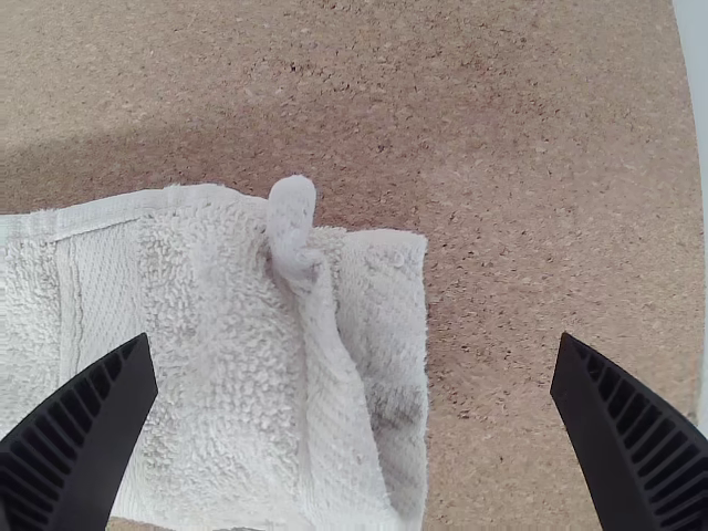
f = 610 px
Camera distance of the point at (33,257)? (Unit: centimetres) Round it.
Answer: 16 cm
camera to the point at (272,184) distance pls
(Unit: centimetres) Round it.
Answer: 17 cm
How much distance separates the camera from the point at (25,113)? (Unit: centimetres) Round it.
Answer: 17 cm
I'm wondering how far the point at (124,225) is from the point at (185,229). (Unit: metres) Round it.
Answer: 0.02 m
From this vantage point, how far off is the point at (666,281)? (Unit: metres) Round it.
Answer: 0.16 m
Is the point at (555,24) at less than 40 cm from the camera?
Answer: yep
